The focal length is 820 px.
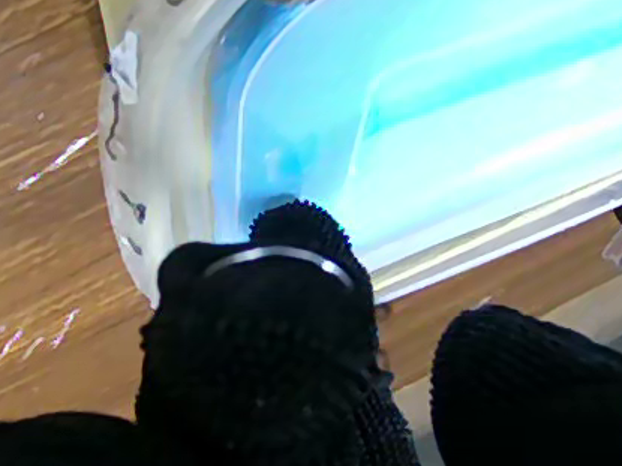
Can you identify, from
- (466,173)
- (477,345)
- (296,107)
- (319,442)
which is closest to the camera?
(319,442)

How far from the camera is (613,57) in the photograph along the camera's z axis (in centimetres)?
15.9

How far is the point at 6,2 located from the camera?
0.129 metres

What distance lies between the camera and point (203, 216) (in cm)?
12.5

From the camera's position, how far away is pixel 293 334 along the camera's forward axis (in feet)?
0.213

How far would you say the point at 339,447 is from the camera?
66 millimetres

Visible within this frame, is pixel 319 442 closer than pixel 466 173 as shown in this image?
Yes

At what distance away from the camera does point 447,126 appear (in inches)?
5.93

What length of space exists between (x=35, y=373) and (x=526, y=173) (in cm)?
14.9

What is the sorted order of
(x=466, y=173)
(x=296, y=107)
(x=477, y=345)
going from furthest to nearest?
(x=466, y=173) > (x=296, y=107) > (x=477, y=345)

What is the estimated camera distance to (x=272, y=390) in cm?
6.3

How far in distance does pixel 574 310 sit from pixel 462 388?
430 mm

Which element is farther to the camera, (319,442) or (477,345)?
(477,345)

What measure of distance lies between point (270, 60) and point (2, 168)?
7.5cm

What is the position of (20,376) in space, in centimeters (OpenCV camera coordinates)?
(-8.6, 4.3, 23.2)

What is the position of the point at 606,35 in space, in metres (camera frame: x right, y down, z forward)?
(0.048, -0.033, 0.152)

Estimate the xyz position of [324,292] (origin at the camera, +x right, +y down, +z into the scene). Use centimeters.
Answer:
(0.1, 0.5, 6.8)

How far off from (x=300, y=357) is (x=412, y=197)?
102 millimetres

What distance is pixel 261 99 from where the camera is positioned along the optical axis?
117 mm

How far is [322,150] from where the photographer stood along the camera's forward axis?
0.136m

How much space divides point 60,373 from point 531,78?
0.538ft

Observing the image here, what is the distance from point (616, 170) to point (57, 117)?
120 millimetres

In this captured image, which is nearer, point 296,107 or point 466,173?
point 296,107
